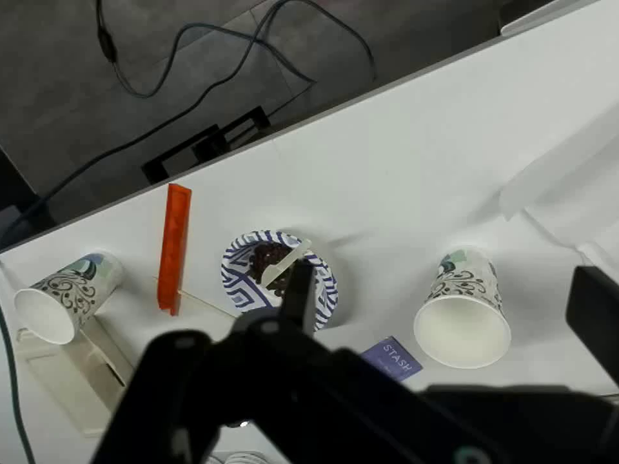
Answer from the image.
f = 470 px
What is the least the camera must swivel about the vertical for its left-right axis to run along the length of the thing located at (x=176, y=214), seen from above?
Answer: Approx. 76 deg.
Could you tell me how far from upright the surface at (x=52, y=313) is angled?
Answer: Approx. 87 deg.
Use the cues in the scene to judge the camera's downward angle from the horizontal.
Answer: Approx. 54 deg.
